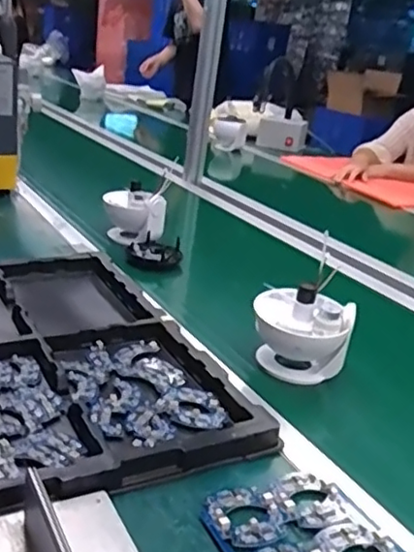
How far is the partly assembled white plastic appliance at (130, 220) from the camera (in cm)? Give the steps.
Edge pixels: (103, 205), (166, 205)
Physical size ≈ 12.1 cm
Apparent size = 166 - 103 = 63 px
Focal length ≈ 620 px
Distance from the camera = focal length * physical size / apparent size = 620 * 12.1 / 63 = 119.1 cm
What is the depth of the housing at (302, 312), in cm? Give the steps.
Edge pixels: (324, 231), (323, 382)
Physical size ≈ 19.4 cm
Apparent size = sqrt((324 - 323)^2 + (382 - 231)^2) = 151 px
Distance from the camera = focal length * physical size / apparent size = 620 * 19.4 / 151 = 79.7 cm
